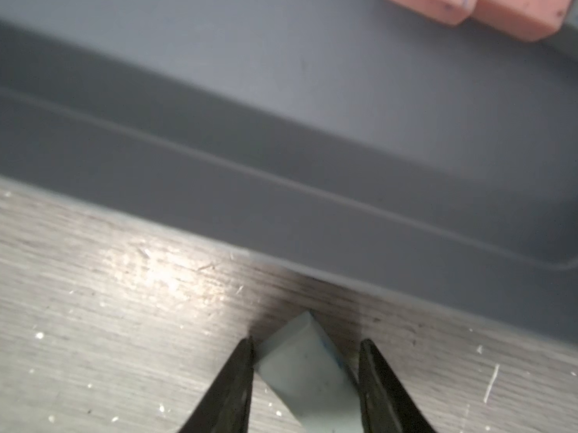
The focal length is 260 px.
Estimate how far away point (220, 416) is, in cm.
6.4
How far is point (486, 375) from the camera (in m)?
0.101
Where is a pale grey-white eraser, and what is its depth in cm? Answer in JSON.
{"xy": [302, 367], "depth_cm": 8.5}
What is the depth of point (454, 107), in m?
0.081
